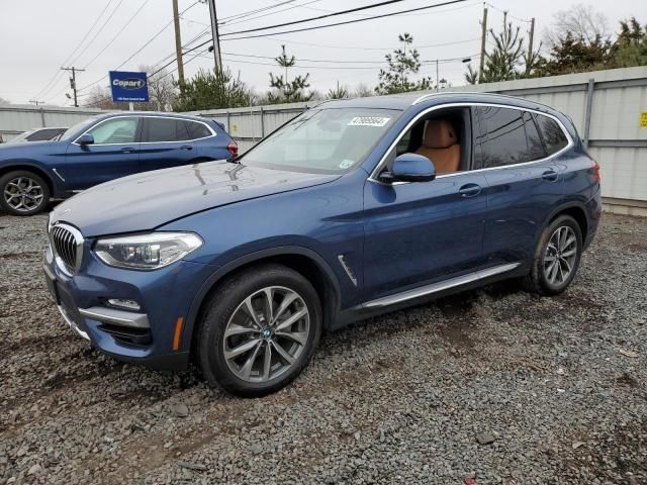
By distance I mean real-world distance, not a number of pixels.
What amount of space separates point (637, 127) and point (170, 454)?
8.53 m

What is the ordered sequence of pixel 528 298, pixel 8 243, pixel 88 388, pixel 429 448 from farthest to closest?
pixel 8 243, pixel 528 298, pixel 88 388, pixel 429 448

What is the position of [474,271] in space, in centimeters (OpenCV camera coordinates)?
(114, 22, 385)

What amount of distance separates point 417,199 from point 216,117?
17.5m

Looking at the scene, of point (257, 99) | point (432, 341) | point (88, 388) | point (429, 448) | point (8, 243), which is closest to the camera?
point (429, 448)

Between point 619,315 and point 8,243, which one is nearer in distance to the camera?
point 619,315

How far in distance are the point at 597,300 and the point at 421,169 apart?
99.9 inches

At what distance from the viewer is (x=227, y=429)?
2.65 metres

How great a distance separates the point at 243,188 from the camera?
296 cm

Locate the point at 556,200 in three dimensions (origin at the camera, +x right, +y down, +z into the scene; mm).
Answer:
(1972, -355, 4316)

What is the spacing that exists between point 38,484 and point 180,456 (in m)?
0.60

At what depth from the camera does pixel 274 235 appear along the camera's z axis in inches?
108

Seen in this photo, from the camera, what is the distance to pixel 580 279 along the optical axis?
17.1 ft

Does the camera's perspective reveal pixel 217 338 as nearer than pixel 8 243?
Yes

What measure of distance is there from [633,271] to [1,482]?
18.9 feet

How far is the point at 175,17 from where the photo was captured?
2709 centimetres

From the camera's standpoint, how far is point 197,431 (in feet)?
8.64

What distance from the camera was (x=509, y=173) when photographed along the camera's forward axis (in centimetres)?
398

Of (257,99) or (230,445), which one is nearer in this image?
(230,445)

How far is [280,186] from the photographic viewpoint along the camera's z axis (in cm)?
298

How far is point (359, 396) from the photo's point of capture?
2.97 metres

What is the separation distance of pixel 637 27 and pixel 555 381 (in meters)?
16.3

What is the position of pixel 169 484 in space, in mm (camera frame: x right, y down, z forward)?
(-685, 1076, 2266)
